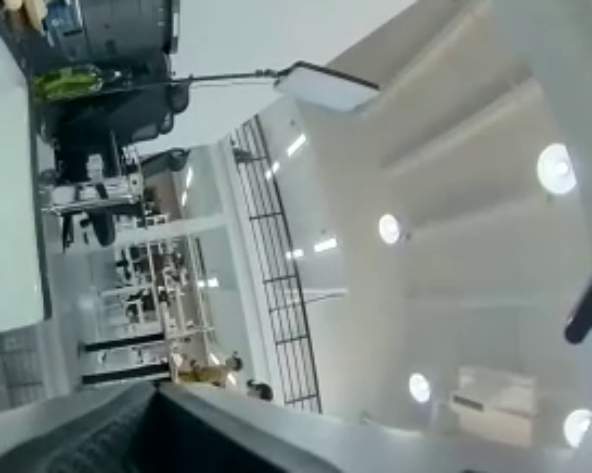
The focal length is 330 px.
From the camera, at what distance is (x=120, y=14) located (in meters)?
1.165

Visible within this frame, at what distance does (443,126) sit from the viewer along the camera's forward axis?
6.338m

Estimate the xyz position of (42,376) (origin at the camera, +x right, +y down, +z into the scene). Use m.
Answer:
(-0.327, 0.206, 0.338)

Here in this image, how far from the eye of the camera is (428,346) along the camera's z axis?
22.916 feet

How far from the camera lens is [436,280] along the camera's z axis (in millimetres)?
6899

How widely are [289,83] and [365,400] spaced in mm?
7675

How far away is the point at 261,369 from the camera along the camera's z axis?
6.425 meters

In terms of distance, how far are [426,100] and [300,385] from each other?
6124mm

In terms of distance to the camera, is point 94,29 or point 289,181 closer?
point 94,29

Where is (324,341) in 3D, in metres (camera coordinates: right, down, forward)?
(0.703, 2.351, 7.689)

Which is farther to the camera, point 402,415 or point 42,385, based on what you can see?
point 402,415

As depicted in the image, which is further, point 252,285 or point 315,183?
point 315,183

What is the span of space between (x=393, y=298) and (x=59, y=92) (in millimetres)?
7612

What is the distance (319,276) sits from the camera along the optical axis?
24.938 ft

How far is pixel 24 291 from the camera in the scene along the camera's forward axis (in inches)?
13.16

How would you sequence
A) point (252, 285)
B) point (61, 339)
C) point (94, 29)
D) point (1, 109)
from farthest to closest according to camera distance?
point (252, 285), point (94, 29), point (61, 339), point (1, 109)

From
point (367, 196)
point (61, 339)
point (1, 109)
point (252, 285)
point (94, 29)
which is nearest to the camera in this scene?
point (1, 109)

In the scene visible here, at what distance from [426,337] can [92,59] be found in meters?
7.405

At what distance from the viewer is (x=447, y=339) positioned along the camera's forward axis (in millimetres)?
6650

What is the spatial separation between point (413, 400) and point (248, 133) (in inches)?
270.53

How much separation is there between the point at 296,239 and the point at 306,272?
0.757m

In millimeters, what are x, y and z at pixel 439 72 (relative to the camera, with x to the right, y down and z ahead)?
(2811, -2895, 6056)

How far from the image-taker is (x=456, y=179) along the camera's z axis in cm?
639.1
